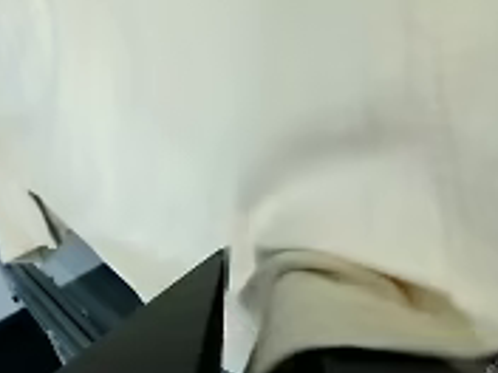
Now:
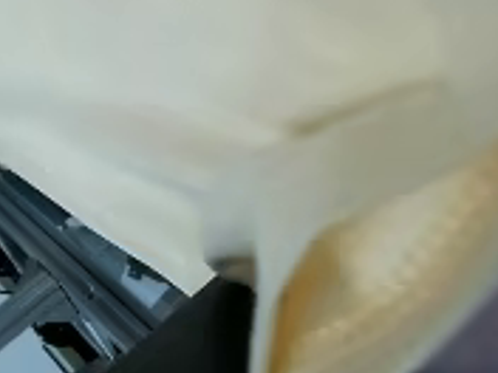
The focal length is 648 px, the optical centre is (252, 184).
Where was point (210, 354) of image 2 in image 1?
on the gripper
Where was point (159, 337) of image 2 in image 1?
on the gripper
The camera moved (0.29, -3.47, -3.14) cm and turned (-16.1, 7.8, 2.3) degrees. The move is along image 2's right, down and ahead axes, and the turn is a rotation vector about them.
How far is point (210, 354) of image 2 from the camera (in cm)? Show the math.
Same point in image 1: it moves with the camera, so can't triangulate
Depth ≈ 13.4 cm
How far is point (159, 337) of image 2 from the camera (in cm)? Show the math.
Same point in image 1: it moves with the camera, so can't triangulate
Depth ≈ 14.0 cm
